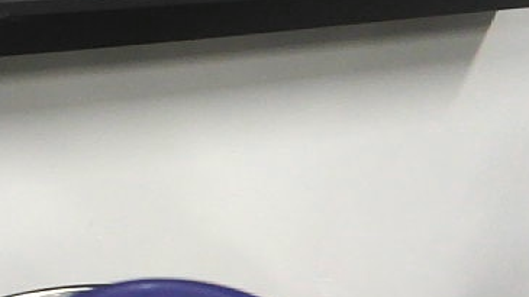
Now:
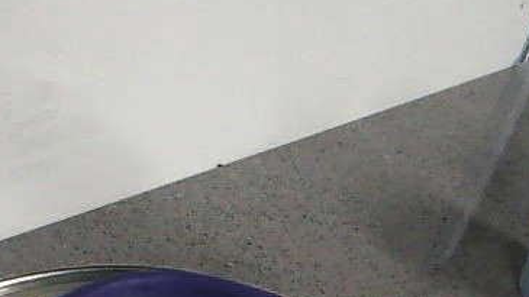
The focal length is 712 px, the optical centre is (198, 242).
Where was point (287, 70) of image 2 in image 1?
[523, 287]
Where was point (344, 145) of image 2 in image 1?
out of view
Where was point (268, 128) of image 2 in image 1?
out of view
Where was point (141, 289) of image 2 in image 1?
moved
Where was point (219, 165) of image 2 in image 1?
out of view
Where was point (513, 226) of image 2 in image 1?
out of view
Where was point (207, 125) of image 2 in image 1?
out of view
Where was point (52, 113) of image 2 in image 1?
out of view
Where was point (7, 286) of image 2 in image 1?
out of view
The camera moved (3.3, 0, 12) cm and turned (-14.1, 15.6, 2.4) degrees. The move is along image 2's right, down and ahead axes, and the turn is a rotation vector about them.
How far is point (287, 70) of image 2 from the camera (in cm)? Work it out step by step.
In image 1: (523, 287)
Lens distortion: small
Without the rotation = (523, 287) rotated by (14.1, -15.6, -2.4) degrees = (310, 104)
Disparity in y = 104 - 70 = 34 px
Pixels from centre = 104 - 242 = -138 px
Depth = (focal length * move down - pixels from centre * move ahead) / disparity = (712 * 0 - (-138) * 12) / 34 = (0 - (-1656)) / 34 = 1656 / 34 = 48.7 cm
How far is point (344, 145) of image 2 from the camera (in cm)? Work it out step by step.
In image 1: out of view, so can't triangulate
Depth by eye ~ 54.4 cm
